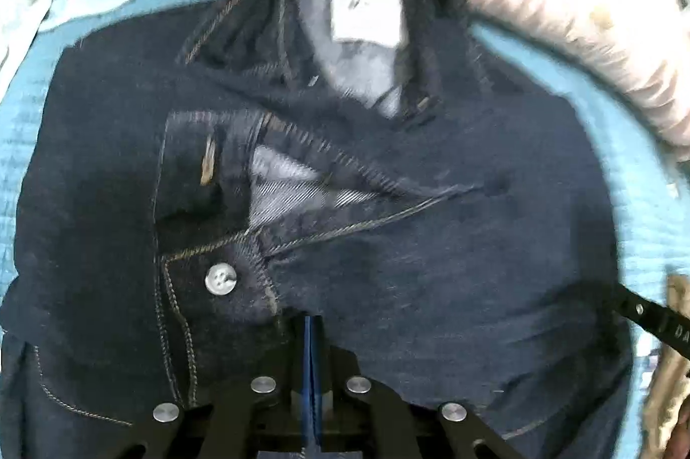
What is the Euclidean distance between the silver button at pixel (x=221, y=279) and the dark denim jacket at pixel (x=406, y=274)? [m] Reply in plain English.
The vector from the silver button to the dark denim jacket has a length of 0.087 meters.
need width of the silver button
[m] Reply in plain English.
A grasp on the silver button requires a jaw opening of about 0.015 meters.
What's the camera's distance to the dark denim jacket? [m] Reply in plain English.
The depth of the dark denim jacket is 0.145 meters.
